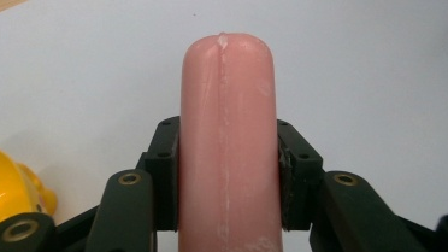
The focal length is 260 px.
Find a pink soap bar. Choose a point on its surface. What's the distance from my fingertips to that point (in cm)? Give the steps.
Where the fingertips would meet: pixel (217, 133), depth: about 10.8 cm
Pink soap bar: pixel (229, 200), depth: about 7.3 cm
Ahead = object depth - fingertip depth = 7.3 - 10.8 = -3.5 cm
Right of the fingertips: about 0.2 cm
Down from the fingertips: about 2.0 cm
Total distance = sqrt(ahead^2 + right^2 + down^2) = sqrt((-3.5)^2 + 0.2^2 + 2.0^2) = 4.0 cm
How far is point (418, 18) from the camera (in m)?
0.31
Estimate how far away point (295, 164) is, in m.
0.08
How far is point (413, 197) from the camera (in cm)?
22.3
